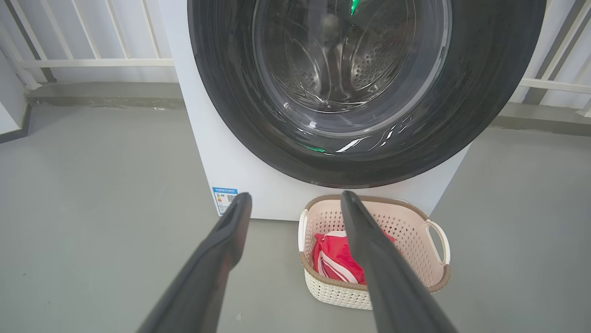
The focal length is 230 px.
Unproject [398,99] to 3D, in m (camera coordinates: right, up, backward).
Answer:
(0.206, 0.153, -0.447)

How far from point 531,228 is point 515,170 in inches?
15.28

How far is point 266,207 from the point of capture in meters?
0.642

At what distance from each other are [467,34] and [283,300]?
61.4 cm

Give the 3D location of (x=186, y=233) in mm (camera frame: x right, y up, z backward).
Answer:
(-300, -158, -610)

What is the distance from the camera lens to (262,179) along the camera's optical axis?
58.4 centimetres

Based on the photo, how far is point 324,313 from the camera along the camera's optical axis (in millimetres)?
491

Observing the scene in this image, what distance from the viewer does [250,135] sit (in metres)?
0.465

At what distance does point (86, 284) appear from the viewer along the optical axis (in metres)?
0.483

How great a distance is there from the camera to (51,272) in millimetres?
489

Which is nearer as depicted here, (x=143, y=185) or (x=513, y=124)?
(x=143, y=185)

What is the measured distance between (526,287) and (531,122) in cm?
117.6

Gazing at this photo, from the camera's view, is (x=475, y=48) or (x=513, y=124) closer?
(x=475, y=48)

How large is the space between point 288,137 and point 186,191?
0.430 metres

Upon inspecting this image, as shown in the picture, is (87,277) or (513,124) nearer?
(87,277)

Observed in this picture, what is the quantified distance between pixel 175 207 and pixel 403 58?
694mm

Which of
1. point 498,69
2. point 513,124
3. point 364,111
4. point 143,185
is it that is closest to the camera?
point 498,69

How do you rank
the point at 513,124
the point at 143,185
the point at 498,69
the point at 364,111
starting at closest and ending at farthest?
the point at 498,69
the point at 364,111
the point at 143,185
the point at 513,124

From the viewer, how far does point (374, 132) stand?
0.478 meters

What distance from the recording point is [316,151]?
1.634 ft

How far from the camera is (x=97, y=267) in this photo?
514mm

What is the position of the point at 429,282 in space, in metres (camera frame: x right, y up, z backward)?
(0.291, -0.233, -0.478)

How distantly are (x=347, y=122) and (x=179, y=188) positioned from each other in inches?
22.47
